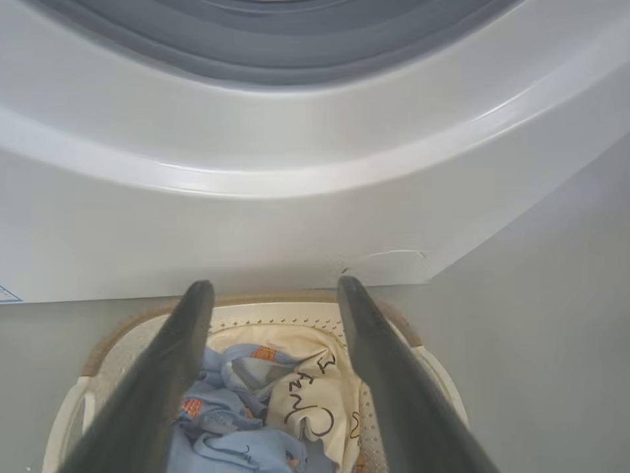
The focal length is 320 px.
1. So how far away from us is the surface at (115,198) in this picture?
20.0 centimetres
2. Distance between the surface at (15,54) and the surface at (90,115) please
4.1 centimetres
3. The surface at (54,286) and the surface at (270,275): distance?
22.1 centimetres
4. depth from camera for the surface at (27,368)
31.1 centimetres
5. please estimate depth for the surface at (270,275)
37.6 centimetres
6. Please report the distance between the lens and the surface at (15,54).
12.6 centimetres
